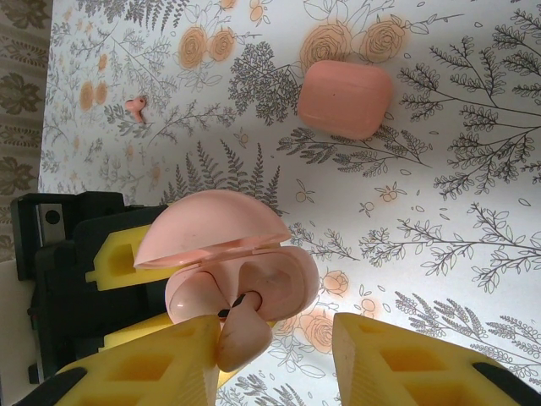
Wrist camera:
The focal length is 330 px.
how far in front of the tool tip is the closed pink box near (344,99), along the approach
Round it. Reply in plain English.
That'd be 0.14 m.
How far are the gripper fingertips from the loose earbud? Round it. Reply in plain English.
roughly 0.34 m
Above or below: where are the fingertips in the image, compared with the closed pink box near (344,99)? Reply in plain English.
In the image, the fingertips are below the closed pink box near (344,99).
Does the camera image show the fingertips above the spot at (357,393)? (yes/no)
Yes.
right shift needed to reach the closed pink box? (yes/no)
yes
